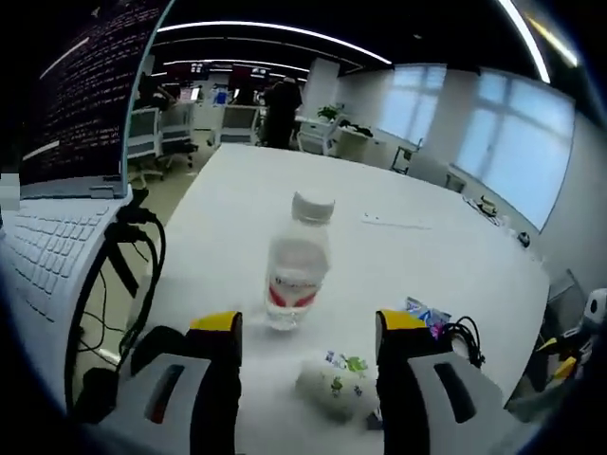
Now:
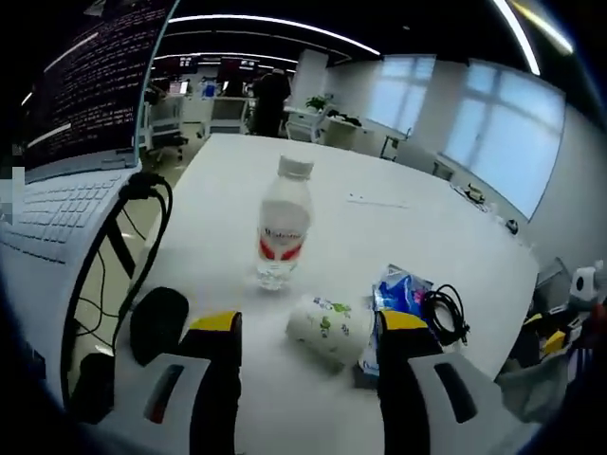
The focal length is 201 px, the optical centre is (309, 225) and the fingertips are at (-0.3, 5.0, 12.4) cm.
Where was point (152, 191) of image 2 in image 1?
[140, 234]
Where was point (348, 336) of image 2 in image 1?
[361, 397]
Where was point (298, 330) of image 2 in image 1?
[308, 386]
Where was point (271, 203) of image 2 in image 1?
[283, 244]
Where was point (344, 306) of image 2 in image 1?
[360, 362]
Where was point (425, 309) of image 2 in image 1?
[442, 341]
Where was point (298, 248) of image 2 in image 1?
[312, 296]
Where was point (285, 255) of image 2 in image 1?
[298, 302]
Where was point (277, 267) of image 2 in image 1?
[288, 313]
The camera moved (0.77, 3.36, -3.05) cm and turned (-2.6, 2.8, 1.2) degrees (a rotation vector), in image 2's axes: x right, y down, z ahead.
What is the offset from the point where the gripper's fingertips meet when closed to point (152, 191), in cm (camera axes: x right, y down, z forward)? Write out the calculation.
In image 1: (140, 234)
Lens distortion: too large to triangulate
Depth by eye: about 14.2 cm
Right of the camera: about -14.6 cm
Down from the camera: about -3.1 cm
From the fingertips = (right, down, depth) - fingertips = (-14.6, -3.1, 14.2) - (-0.3, 5.0, 12.4) = (-14.3, -8.1, 1.8) cm
If I closed now, would that point be between the fingertips? no
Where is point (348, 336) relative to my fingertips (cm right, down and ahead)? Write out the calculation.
In image 1: (361, 397)
Lens distortion: too large to triangulate
Depth by eye: about 17.0 cm
Right of the camera: about 3.8 cm
Down from the camera: about 10.7 cm
From the fingertips = (right, down, depth) - fingertips = (3.8, 10.7, 17.0) - (-0.3, 5.0, 12.4) = (4.1, 5.7, 4.6) cm
If I closed now, would that point be between the fingertips? no
